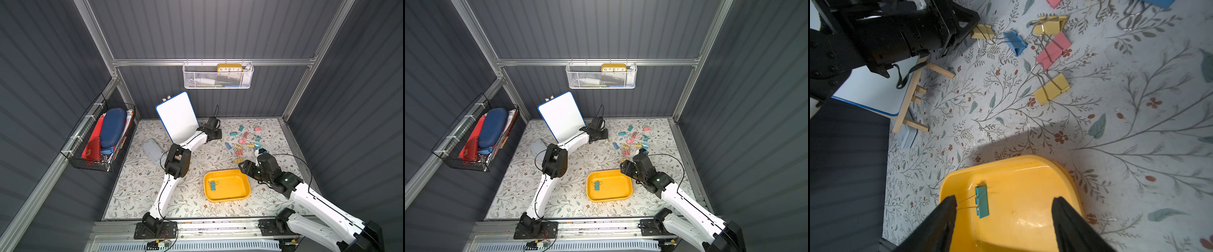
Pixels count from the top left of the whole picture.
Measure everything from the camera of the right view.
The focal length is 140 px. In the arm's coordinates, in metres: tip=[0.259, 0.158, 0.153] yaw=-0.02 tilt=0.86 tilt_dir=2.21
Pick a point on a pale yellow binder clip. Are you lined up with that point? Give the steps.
Pale yellow binder clip: at (982, 31)
Going straight down, the gripper lands at: (1062, 175)
Gap right in the picture ≈ -0.143 m
Gap up in the picture ≈ 0.272 m
Picture right, in the arm's axes = (cos(yaw), sin(yaw)) = (cos(-0.02), sin(-0.02)) = (1.000, -0.020)
Picture up, in the arm's axes = (-sin(yaw), cos(yaw)) = (0.020, 1.000)
Move = gap right × picture right + gap up × picture up = -0.143 × (1.000, -0.020) + 0.272 × (0.020, 1.000) = (-0.138, 0.275) m
Target = tip + move = (0.259, 0.158) + (-0.138, 0.275) = (0.121, 0.433) m
Length of the move = √((-0.138)² + 0.275²) = 0.308 m
Lined up (within 0.02 m)? 0.308 ≥ 0.02, so no
